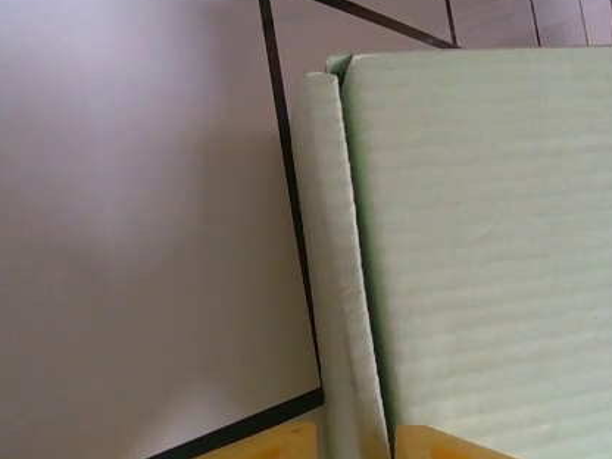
Operator: In terms of distance from the camera, by what margin does the point at x=275, y=396 exceed the point at x=164, y=445? (in centimeters) Answer in JSON.
Robot: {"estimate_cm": 2.0}
Operator: In terms of distance from the camera, by what margin does the point at x=222, y=172 exceed the point at x=41, y=119? (in centimeters) Answer in JSON.
Robot: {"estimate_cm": 2.6}
Operator: In terms of distance from the camera, by what margin does the point at x=315, y=337 exceed the box at x=586, y=253? (in centimeters) Answer in JSON.
Robot: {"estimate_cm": 2.8}
Operator: What's the depth of the point at x=580, y=194 in this frame? (in centimeters) Answer in JSON.
Robot: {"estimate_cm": 10.7}
Operator: Depth to the point at x=44, y=302, please. (in centimeters) Answer in JSON.
Robot: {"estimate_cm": 9.1}
Operator: Report the point-to-point distance between the box at x=586, y=253 and the point at x=275, y=396. (in centimeters) Answer in JSON.
Robot: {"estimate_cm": 6.8}
Operator: What distance separates the point at x=41, y=119 from the point at x=222, y=172? (in centimeters) Answer in JSON.
Robot: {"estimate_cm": 3.7}
